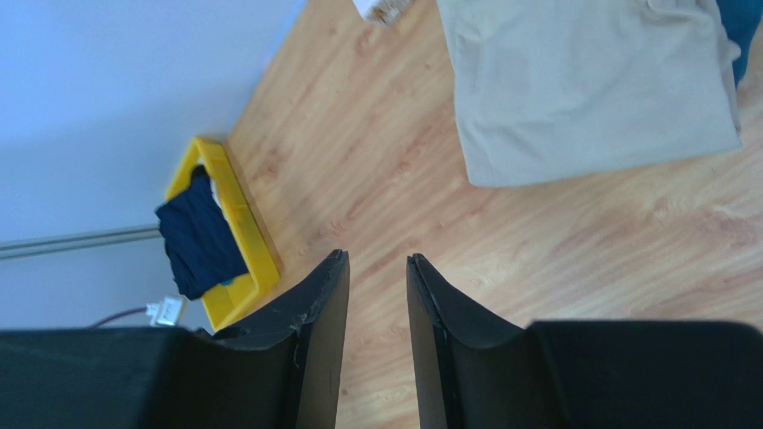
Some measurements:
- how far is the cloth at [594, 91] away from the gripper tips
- 305 millimetres
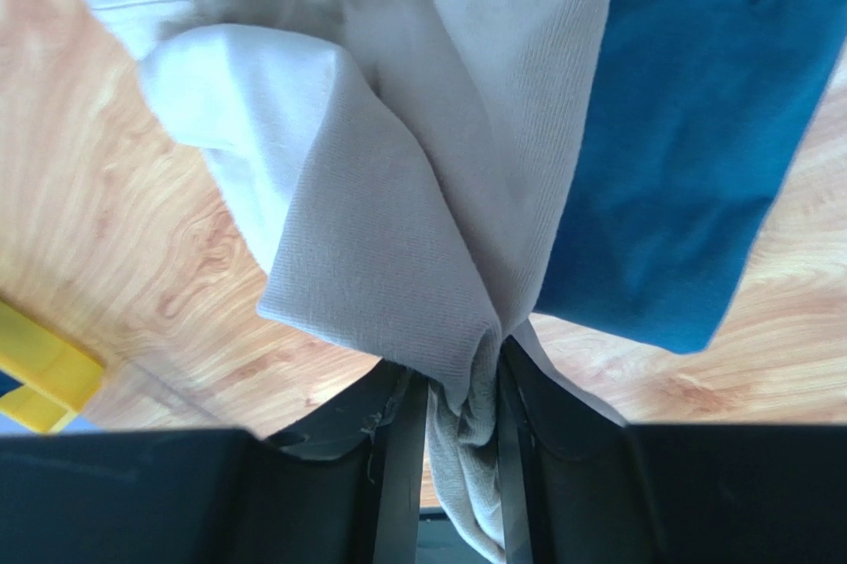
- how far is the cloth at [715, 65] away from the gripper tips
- 135 millimetres
